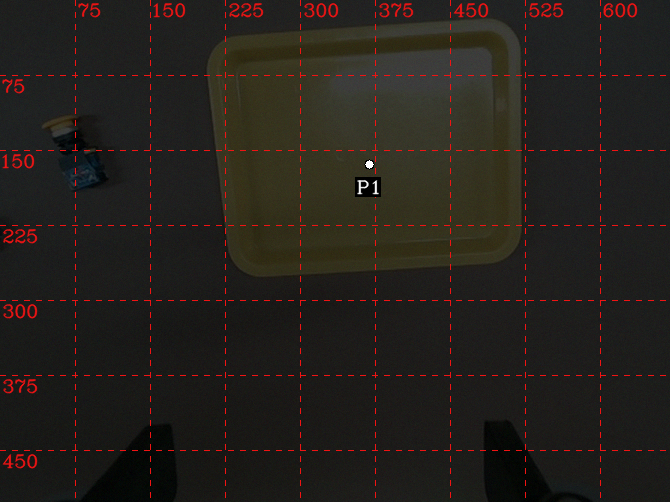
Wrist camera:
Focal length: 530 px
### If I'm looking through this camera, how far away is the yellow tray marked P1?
It's 0.601 m away.

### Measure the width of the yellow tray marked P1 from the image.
Approximately 0.332 m.

